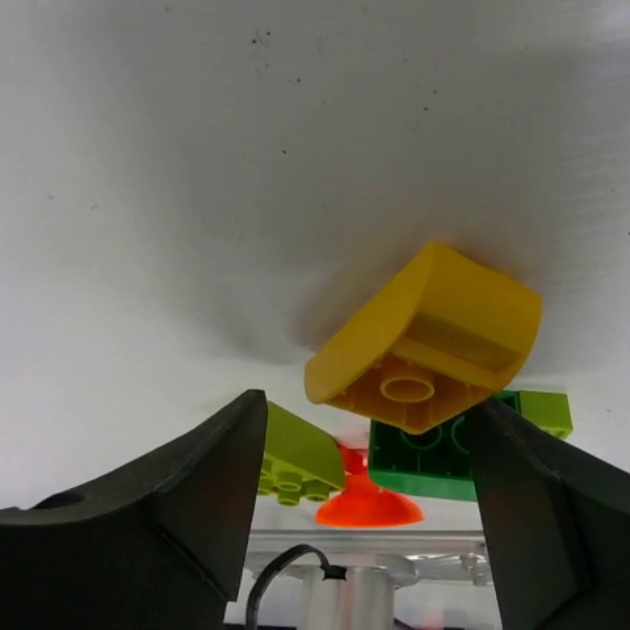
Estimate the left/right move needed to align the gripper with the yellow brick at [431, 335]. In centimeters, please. 1.5 cm to the right
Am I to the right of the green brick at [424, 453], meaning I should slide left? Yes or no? no
